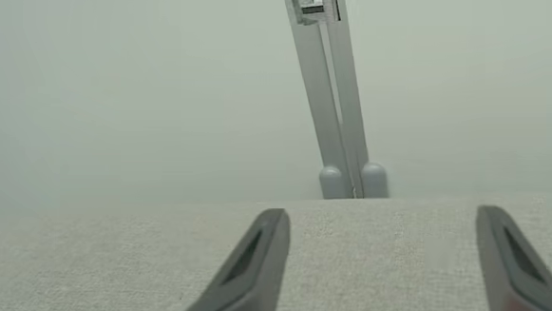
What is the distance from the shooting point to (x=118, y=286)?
1.309 feet

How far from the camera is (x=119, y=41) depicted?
2.530ft

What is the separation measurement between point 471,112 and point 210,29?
1.292 ft

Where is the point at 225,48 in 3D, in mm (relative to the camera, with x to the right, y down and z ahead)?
(-70, -154, 718)

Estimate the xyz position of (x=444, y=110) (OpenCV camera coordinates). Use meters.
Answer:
(0.242, -0.066, 0.654)

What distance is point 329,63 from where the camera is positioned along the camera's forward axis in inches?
26.89

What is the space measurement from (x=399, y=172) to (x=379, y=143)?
0.197 ft

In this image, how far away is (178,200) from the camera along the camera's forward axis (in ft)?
2.95

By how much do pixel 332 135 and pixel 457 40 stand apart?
0.781 ft

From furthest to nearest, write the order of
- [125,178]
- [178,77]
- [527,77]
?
[125,178] → [178,77] → [527,77]

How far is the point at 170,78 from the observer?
776 millimetres

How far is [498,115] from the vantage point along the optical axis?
630mm

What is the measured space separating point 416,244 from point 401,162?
378 millimetres

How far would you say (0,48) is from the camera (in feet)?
2.80

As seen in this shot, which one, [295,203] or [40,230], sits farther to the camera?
[40,230]

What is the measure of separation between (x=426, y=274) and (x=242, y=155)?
0.52 metres

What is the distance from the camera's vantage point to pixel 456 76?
0.62 m

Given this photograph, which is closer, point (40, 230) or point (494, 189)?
point (40, 230)

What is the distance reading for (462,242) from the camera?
34.6cm

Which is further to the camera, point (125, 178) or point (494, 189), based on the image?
point (125, 178)

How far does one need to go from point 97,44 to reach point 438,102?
526mm

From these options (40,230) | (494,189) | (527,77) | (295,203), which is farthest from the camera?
(494,189)

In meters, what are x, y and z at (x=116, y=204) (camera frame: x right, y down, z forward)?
(-0.299, 0.094, 0.957)
